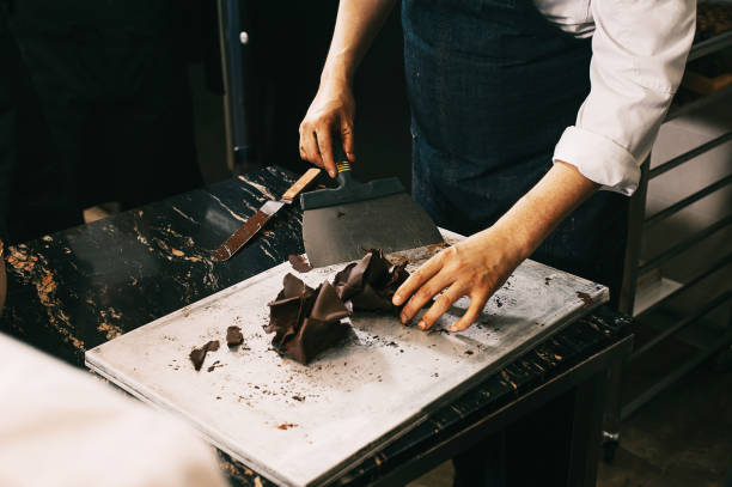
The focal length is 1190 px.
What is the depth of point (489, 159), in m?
1.834
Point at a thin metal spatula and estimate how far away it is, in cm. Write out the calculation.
Position in the image: (361, 219)
Endpoints: (303, 219), (429, 218)
Size in pixels = √((429 − 303)² + (219 − 218)²) = 126 px
Physical size ≈ 17.5 cm
Distance = focal length × physical size ÷ size in pixels = 1190 × 17.5 ÷ 126 = 165.3 cm
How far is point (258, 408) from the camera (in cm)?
133.3
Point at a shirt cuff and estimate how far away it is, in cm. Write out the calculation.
Position in the image: (598, 159)
Endpoints: (561, 137), (638, 182)
Size in pixels = √((638 − 561)² + (182 − 137)²) = 89 px
Physical size ≈ 11.2 cm
Distance = focal length × physical size ÷ size in pixels = 1190 × 11.2 ÷ 89 = 149.8 cm
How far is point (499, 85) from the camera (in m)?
1.760
